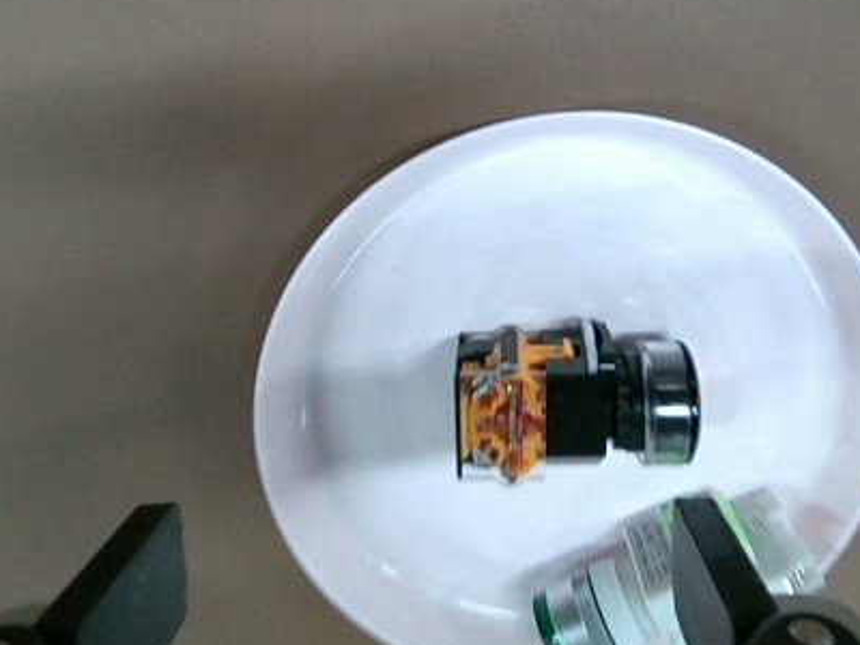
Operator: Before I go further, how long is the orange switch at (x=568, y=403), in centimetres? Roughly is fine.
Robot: 7
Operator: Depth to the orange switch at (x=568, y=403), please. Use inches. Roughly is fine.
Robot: 9
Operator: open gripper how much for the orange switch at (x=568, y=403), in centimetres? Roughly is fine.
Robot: 4
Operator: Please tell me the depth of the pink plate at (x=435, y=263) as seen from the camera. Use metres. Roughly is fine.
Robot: 0.24
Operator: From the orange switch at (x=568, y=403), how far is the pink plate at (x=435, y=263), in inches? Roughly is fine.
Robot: 2
